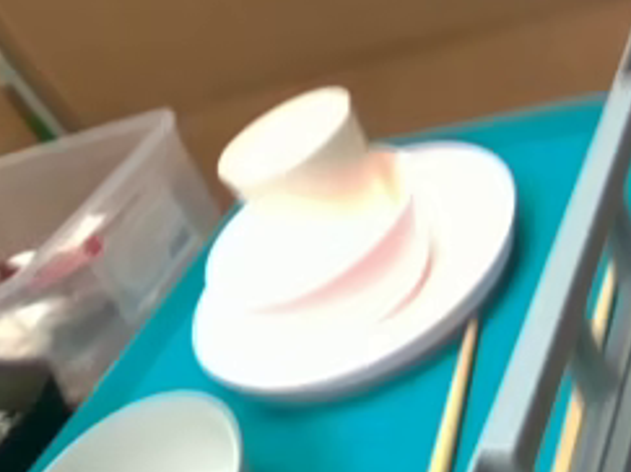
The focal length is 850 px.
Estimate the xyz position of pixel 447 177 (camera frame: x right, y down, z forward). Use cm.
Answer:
(6.8, -3.1, 44.6)

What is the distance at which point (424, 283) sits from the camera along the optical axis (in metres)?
0.400

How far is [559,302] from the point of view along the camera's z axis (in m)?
0.229

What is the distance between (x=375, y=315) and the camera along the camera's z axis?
0.396 m

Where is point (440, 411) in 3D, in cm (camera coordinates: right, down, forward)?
(5.2, 7.4, 36.5)

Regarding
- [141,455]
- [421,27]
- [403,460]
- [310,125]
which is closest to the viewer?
[403,460]

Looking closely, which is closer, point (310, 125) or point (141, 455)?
point (141, 455)

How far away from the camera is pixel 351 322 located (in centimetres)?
39.8

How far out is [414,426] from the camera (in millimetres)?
364

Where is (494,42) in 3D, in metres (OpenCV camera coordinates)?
(0.137, -0.150, 0.661)

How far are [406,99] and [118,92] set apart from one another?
421 mm

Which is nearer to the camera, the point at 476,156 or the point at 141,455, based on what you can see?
the point at 141,455

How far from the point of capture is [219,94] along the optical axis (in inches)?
34.23

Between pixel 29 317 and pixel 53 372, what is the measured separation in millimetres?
43

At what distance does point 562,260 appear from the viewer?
24.2 centimetres

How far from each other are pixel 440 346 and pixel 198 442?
117 millimetres

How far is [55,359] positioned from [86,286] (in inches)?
1.78

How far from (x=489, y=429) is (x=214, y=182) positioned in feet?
1.798

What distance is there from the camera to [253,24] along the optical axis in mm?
786

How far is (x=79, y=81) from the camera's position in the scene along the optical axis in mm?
971

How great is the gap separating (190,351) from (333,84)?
348 mm

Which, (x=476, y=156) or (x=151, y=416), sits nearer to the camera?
(x=151, y=416)

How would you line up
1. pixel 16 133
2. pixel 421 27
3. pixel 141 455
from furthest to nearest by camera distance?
pixel 16 133
pixel 421 27
pixel 141 455
